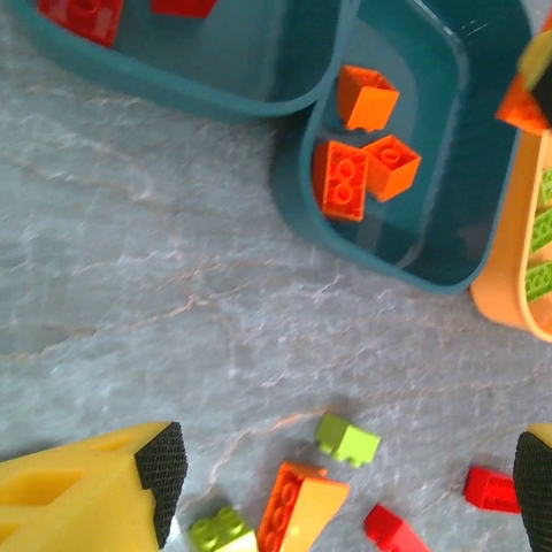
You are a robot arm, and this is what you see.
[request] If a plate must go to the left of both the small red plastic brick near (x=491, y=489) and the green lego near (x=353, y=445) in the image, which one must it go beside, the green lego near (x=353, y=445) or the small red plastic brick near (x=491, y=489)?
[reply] The green lego.
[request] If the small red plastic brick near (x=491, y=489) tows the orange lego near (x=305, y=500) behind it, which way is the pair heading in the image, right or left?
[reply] Right.
